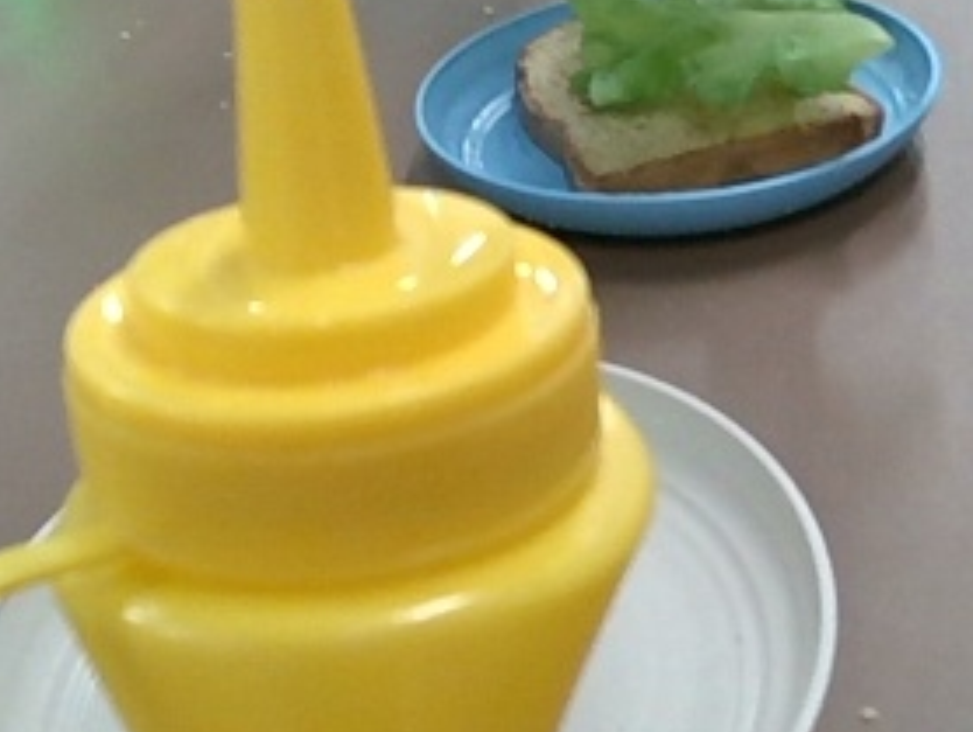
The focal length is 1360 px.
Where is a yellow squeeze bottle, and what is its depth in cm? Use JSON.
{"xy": [369, 481], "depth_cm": 8.4}
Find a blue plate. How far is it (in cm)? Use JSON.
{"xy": [477, 141], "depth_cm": 52.1}
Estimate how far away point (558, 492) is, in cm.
9.1
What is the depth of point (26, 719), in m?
0.30
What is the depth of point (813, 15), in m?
0.48
